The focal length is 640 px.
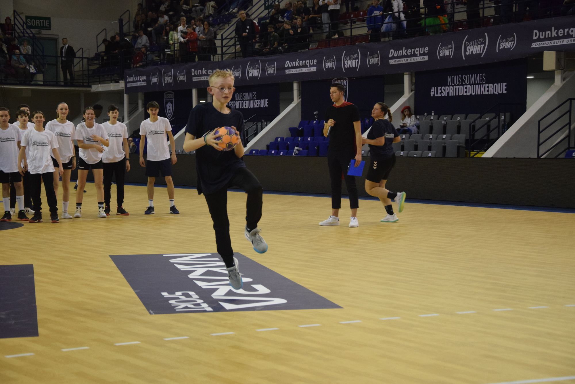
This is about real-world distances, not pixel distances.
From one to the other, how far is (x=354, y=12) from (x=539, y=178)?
34.5ft

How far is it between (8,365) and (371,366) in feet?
6.67

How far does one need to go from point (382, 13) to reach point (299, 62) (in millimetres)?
3119

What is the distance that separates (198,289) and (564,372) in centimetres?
316

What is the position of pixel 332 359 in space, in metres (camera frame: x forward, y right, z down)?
(3.73, 0.26, 0.97)

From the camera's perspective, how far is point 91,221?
11.0 meters

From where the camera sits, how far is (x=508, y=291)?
18.4ft

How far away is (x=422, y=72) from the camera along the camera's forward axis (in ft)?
61.4

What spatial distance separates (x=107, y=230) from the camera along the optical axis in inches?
384

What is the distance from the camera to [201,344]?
402 centimetres

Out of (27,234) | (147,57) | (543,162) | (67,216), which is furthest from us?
(147,57)

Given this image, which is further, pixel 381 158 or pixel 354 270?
pixel 381 158

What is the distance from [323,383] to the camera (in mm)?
3316

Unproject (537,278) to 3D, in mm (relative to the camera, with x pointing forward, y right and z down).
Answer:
(6145, 2401, 827)

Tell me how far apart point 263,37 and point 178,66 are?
13.0ft

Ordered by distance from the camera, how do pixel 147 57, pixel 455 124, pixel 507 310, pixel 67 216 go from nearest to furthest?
pixel 507 310, pixel 67 216, pixel 455 124, pixel 147 57

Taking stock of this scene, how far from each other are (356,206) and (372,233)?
2.22 ft

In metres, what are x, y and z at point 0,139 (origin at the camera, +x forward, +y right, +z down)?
(10.49, -4.70, -0.86)

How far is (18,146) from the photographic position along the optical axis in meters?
10.9

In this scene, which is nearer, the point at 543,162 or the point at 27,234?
the point at 27,234

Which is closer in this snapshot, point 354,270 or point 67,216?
point 354,270

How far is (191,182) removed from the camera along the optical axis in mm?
21688

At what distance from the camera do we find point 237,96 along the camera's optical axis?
991 inches
